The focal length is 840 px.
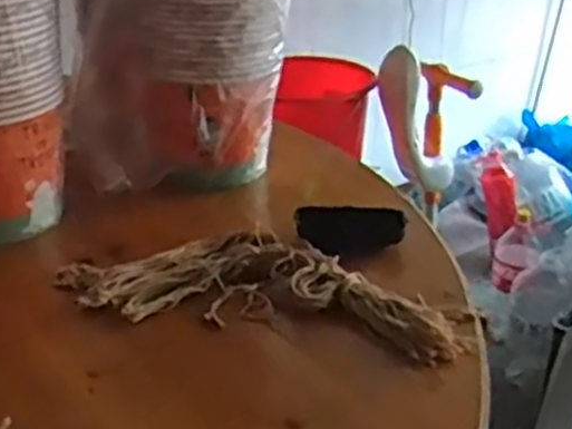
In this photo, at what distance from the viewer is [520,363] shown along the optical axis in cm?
188.0

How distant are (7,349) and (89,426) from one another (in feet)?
0.42

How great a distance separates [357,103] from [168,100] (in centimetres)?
92.6

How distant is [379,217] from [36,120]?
1.157ft

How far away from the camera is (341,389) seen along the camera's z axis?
657 mm

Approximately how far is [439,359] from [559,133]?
2316 millimetres

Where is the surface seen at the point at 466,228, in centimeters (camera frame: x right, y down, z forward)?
(54.9, 4.4, 256.9)

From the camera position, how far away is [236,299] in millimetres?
745

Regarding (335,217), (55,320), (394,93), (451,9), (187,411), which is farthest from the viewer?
(451,9)

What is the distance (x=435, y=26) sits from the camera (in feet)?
8.52

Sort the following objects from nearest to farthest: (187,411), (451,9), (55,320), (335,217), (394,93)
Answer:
(187,411), (55,320), (335,217), (394,93), (451,9)

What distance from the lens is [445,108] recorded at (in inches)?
110.29

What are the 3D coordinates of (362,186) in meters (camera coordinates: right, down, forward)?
(0.091, -0.033, 1.000)

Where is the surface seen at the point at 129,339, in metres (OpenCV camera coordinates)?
(-0.129, 0.103, 0.702)

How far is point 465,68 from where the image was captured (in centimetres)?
272.4

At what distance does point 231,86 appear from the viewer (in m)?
0.90

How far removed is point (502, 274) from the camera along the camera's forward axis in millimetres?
1886

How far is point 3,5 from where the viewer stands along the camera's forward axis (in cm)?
73.0

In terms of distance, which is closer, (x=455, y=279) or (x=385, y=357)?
(x=385, y=357)

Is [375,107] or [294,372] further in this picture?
[375,107]

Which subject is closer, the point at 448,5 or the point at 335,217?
the point at 335,217

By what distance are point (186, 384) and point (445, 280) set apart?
0.28 metres

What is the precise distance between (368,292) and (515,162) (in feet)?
5.69
